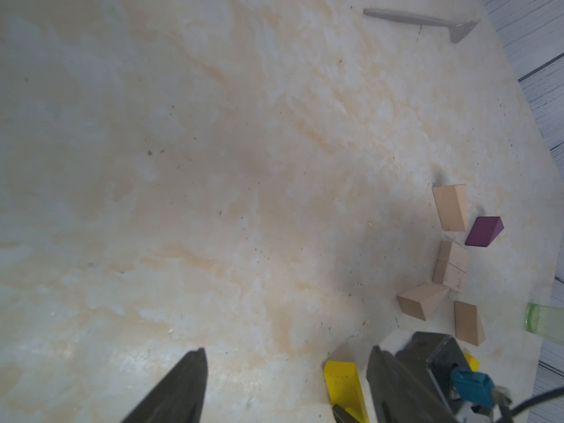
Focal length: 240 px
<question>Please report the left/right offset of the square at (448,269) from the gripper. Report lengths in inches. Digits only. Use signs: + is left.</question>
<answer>-9.1</answer>
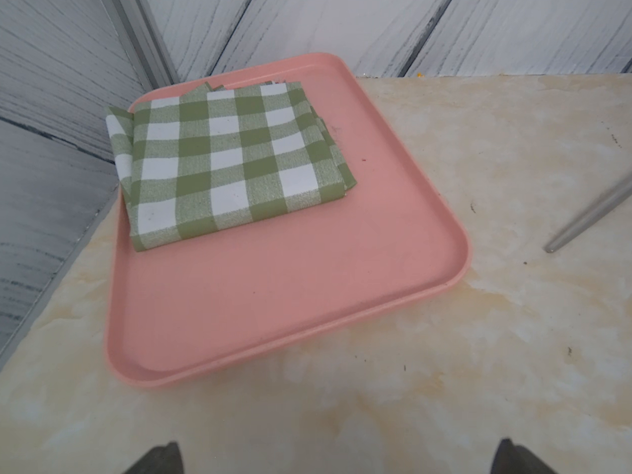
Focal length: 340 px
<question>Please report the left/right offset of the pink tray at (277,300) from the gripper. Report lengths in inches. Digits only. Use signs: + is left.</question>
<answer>+1.1</answer>
